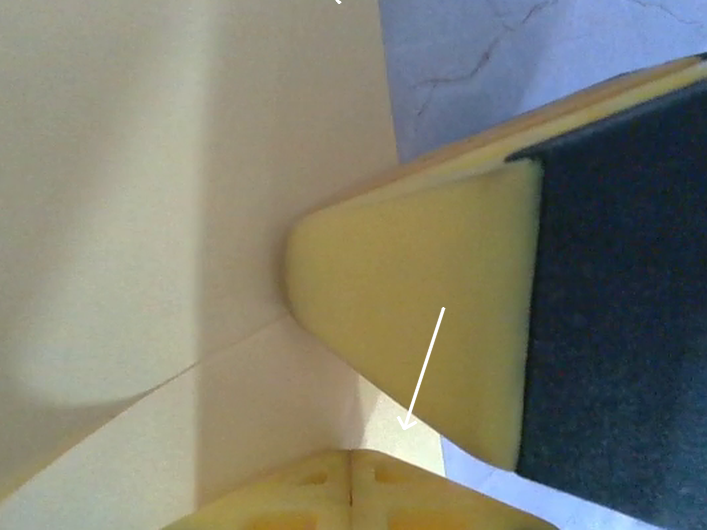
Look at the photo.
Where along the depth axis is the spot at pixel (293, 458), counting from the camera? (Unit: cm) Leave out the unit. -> 8.6
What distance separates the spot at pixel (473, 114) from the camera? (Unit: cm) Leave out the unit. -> 10.9
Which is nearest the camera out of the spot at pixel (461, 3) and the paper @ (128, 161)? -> paper @ (128, 161)
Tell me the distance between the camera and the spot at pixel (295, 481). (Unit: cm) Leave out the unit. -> 7.6
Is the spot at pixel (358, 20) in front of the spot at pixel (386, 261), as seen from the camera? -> no
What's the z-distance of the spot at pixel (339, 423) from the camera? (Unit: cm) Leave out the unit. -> 9.2
